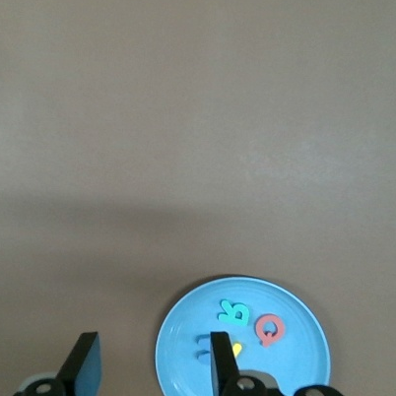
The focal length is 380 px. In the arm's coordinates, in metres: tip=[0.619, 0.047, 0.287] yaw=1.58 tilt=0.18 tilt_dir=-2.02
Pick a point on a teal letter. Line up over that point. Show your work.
Teal letter: pixel (234, 311)
Going straight down, the gripper lands at: (207, 249)
Gap right in the picture ≈ 0.030 m
Gap up in the picture ≈ -0.072 m
Picture right, in the arm's axes = (cos(yaw), sin(yaw)) = (cos(1.58), sin(1.58)) = (-0.009, 1.000)
Picture up, in the arm's axes = (-sin(yaw), cos(yaw)) = (-1.000, -0.009)
Move = gap right × picture right + gap up × picture up = 0.030 × (-0.009, 1.000) + (-0.072) × (-1.000, -0.009) = (0.072, 0.031) m
Target = tip + move = (0.619, 0.047) + (0.072, 0.031) = (0.691, 0.078) m
Length of the move = √(0.072² + 0.031²) = 0.078 m
Lined up before moving (within 0.02 m)? 0.078 ≥ 0.02, so no
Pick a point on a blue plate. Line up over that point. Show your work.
Blue plate: pixel (296, 365)
Going straight down, the gripper lands at: (207, 249)
Gap right in the picture ≈ 0.102 m
Gap up in the picture ≈ -0.137 m
Picture right, in the arm's axes = (cos(yaw), sin(yaw)) = (cos(1.58), sin(1.58)) = (-0.009, 1.000)
Picture up, in the arm's axes = (-sin(yaw), cos(yaw)) = (-1.000, -0.009)
Move = gap right × picture right + gap up × picture up = 0.102 × (-0.009, 1.000) + (-0.137) × (-1.000, -0.009) = (0.136, 0.103) m
Target = tip + move = (0.619, 0.047) + (0.136, 0.103) = (0.755, 0.150) m
Length of the move = √(0.136² + 0.103²) = 0.171 m
Lined up before moving (within 0.02 m)? 0.171 ≥ 0.02, so no
